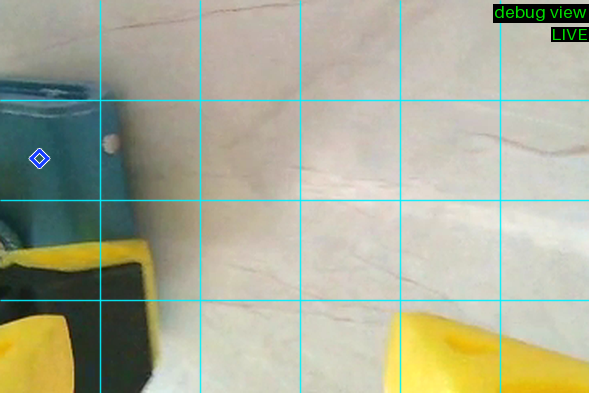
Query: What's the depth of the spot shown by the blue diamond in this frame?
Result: about 20 centimetres
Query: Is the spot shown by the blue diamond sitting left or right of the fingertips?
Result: left
